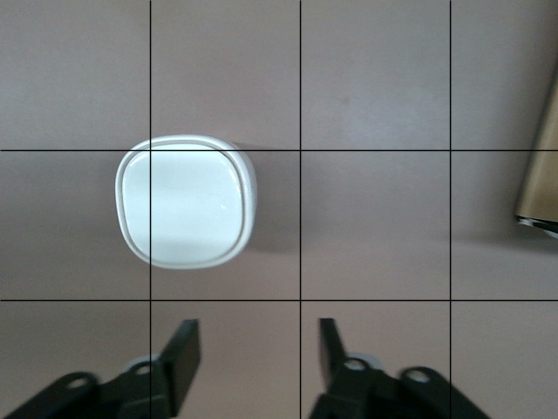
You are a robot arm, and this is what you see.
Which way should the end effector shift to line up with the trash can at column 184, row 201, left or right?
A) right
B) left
B) left
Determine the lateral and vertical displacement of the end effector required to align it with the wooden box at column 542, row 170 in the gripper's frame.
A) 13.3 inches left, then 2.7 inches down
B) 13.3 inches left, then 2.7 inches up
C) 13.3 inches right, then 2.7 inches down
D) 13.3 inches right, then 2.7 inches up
D) 13.3 inches right, then 2.7 inches up
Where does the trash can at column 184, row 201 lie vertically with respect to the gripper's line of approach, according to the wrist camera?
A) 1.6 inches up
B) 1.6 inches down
A) 1.6 inches up
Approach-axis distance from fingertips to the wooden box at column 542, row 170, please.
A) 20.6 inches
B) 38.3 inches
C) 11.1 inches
C) 11.1 inches
